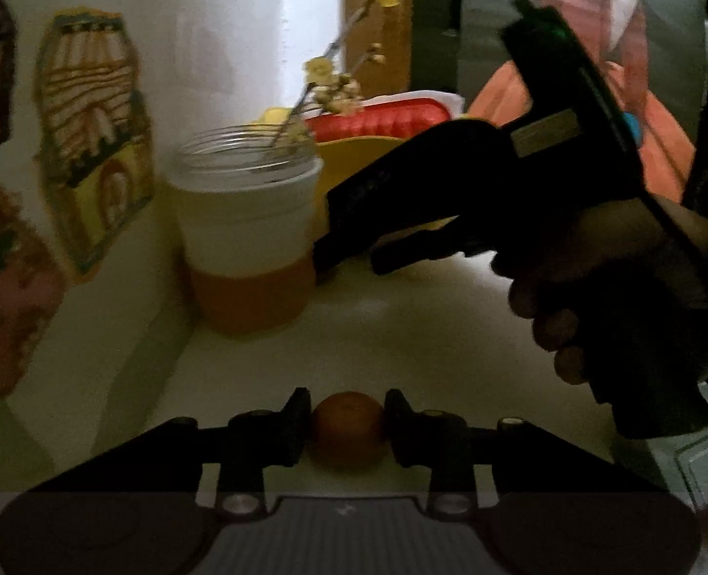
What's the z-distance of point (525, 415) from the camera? It's roughly 161 mm from the lens.
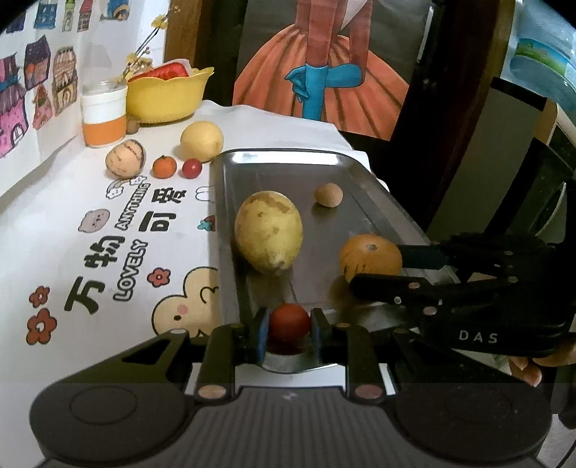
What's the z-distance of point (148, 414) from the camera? It's roughly 46 mm from the lens.
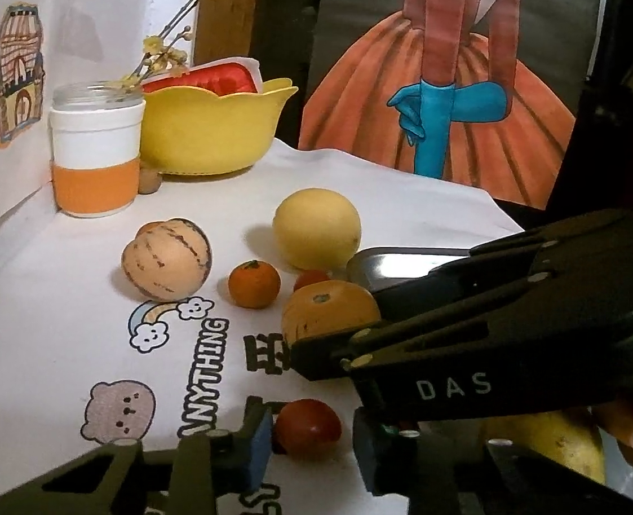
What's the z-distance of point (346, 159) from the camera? It's roughly 562 mm from the lens.
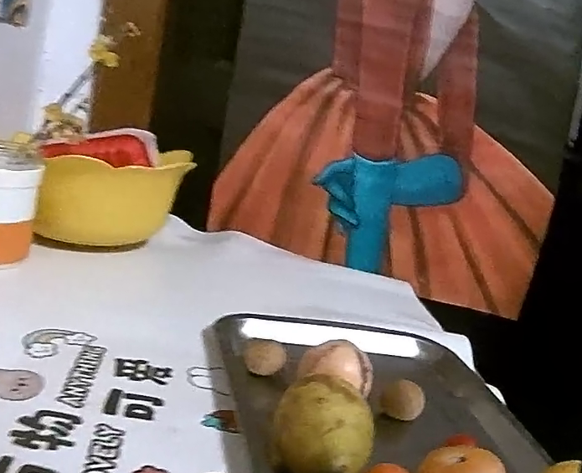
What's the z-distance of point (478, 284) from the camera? It's roughly 1085 mm from the lens.
